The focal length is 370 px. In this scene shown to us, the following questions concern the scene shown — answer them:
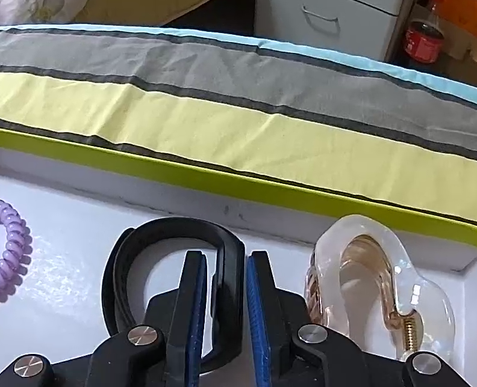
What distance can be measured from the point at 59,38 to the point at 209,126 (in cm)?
15.9

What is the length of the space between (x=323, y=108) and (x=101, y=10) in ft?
1.874

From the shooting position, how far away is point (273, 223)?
15.4 cm

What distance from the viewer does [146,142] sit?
0.192 metres

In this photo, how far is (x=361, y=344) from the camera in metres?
0.136

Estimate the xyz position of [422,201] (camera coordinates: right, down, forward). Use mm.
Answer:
(96, 5, 178)

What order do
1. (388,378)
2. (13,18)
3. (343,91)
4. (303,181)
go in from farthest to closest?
1. (13,18)
2. (343,91)
3. (303,181)
4. (388,378)

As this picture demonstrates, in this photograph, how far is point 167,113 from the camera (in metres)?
0.205

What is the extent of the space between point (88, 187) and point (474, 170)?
0.214m

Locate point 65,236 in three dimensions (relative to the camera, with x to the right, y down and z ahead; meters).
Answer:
(-0.079, 0.021, 0.156)

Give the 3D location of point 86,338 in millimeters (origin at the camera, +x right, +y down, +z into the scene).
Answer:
(-60, 59, 132)

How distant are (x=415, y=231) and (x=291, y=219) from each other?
0.052 metres

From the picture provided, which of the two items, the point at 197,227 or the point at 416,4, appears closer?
the point at 197,227

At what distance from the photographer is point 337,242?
124 mm

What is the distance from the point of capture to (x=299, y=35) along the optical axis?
3.042 ft

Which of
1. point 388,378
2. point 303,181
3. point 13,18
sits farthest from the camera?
point 13,18

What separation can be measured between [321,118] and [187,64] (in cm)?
9.3

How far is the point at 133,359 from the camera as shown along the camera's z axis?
0.070 m

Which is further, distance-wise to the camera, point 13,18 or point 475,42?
point 475,42

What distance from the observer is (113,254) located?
0.451ft

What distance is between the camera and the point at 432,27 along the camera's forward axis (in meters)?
0.803

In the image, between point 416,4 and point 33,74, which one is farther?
point 416,4

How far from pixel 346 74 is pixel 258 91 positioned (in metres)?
0.065
